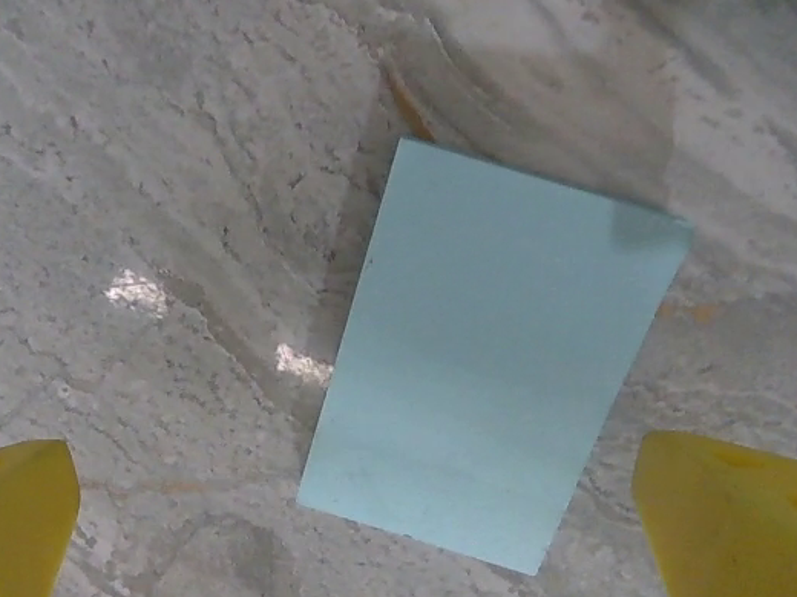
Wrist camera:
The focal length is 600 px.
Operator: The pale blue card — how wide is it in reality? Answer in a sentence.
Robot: The pale blue card has a width of 5.1 cm.
